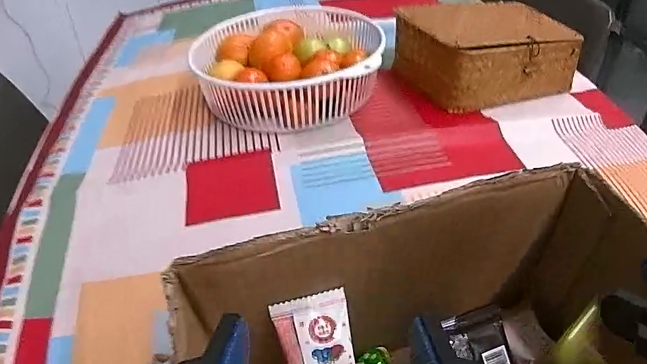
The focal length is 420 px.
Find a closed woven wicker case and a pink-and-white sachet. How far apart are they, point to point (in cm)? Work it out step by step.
Closed woven wicker case: at (485, 67), depth: about 46.6 cm
Pink-and-white sachet: at (317, 348), depth: about 20.9 cm
Gap in the image plane: about 31.8 cm
Depth gap = 46.6 - 20.9 = 25.7 cm
Total distance = sqrt(gap in the image plane^2 + depth gap^2) = sqrt(31.8^2 + 25.7^2) = 40.9 cm
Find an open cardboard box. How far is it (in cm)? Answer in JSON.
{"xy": [403, 245], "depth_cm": 20.6}
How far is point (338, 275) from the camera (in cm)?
20.7
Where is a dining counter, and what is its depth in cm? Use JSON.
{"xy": [232, 190], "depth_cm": 42.5}
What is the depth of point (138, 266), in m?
0.36
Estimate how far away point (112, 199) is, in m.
0.42
